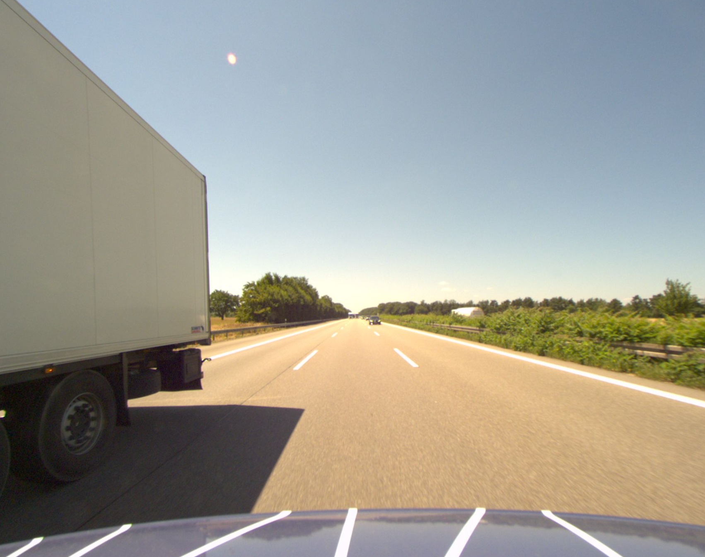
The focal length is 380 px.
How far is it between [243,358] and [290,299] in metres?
49.1

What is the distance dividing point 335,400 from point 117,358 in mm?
4095

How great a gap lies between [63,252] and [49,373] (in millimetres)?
1077

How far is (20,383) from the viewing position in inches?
112

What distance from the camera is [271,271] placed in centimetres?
6341

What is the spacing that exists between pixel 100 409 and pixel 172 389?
1867 millimetres

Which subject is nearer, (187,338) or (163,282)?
(163,282)

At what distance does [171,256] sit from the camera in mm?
5446

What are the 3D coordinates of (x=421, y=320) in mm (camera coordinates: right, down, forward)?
(7234, 4561, 39403)

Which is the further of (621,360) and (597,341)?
(597,341)

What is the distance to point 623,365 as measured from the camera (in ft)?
29.2

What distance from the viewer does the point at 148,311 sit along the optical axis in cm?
474

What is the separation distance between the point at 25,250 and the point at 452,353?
45.6ft

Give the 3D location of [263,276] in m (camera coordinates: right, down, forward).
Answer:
(-14.55, -0.18, 61.78)

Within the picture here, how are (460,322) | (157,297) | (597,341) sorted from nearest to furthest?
1. (157,297)
2. (597,341)
3. (460,322)

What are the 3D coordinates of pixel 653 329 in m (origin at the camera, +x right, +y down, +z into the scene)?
(7.51, 1.30, 9.33)

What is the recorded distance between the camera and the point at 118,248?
13.9 feet

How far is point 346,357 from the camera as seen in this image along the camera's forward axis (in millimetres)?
14470

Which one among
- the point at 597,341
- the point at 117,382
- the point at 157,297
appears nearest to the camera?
the point at 117,382

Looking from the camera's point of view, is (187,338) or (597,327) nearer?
(187,338)

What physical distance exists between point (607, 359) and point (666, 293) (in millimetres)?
35013

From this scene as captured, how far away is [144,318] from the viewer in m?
4.65

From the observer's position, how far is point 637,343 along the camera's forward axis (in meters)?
8.98
